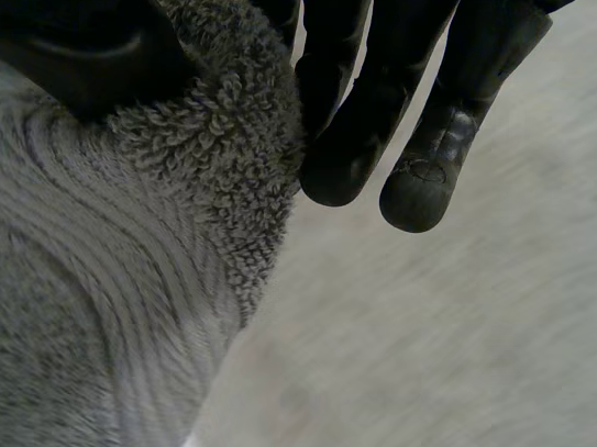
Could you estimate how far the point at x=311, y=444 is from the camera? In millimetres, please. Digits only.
539
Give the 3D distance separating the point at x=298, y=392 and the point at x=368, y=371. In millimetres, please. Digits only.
93
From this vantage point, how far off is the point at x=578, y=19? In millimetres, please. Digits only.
530
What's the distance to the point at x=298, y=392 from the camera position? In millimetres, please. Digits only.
546
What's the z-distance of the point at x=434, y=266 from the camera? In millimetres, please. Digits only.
534
